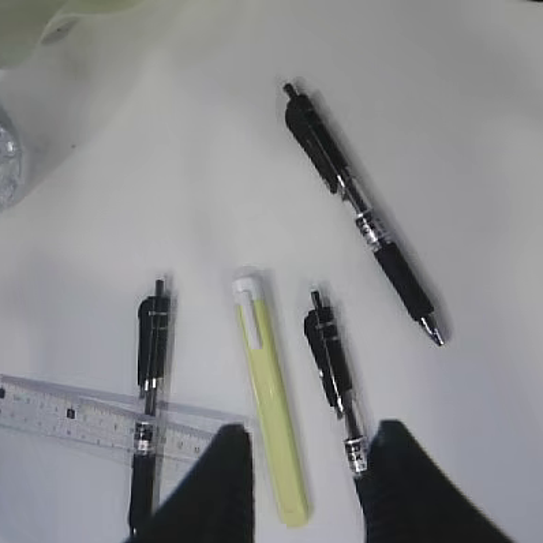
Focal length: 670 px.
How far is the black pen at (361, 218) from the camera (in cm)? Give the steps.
True size ≈ 14.6 cm
Endpoints: (283, 88), (437, 344)
Size in the image = √((437 - 283)² + (344 - 88)²) = 299 px
Depth = focal length · true size / size in the image = 670 · 14.6 / 299 = 32.7 cm
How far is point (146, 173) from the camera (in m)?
0.359
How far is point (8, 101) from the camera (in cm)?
38.0
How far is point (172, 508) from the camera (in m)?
0.088
